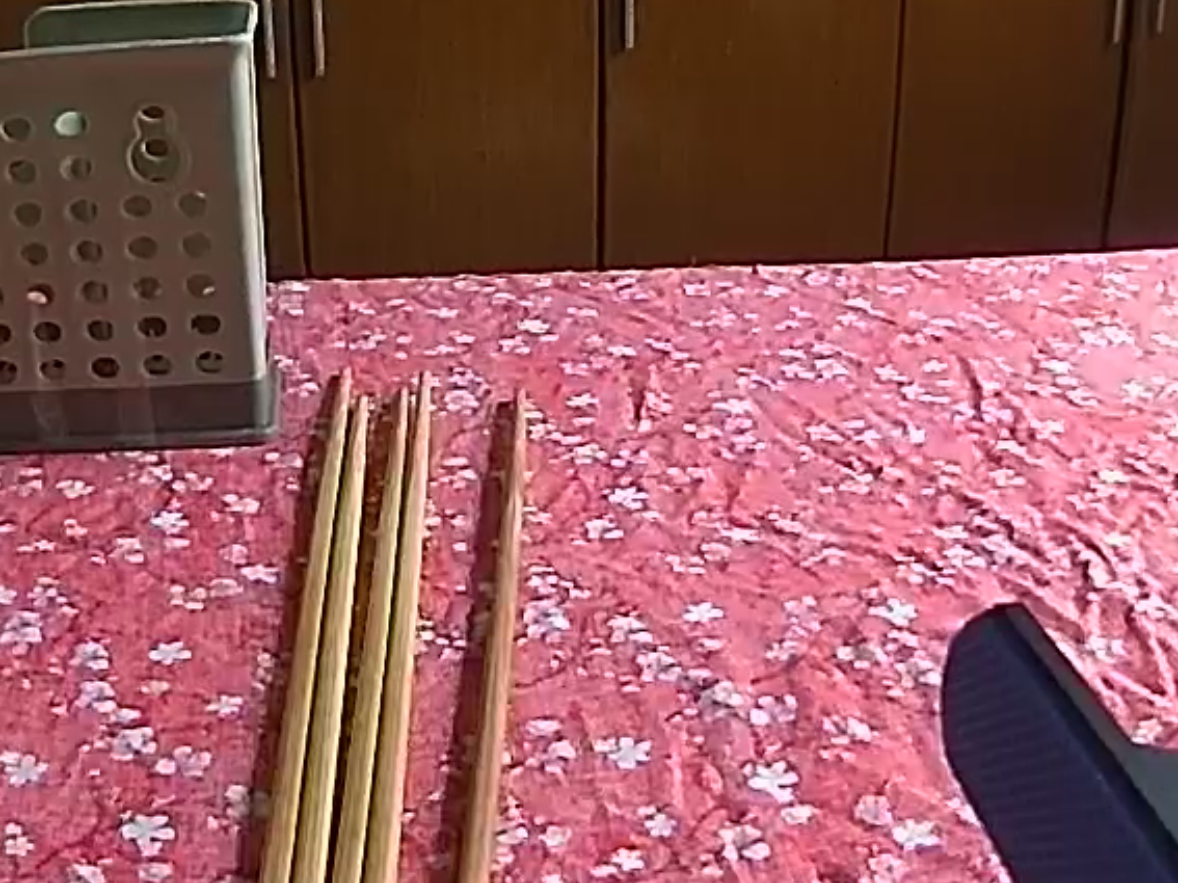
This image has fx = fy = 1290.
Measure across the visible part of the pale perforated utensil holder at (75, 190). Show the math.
True size ≈ 15.6 cm
Edge pixels: (49, 8), (73, 444)
Apparent size = sqrt((73 - 49)^2 + (444 - 8)^2) = 437 px
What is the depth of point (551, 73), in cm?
159.9
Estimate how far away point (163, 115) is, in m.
0.399
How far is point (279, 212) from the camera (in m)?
1.633
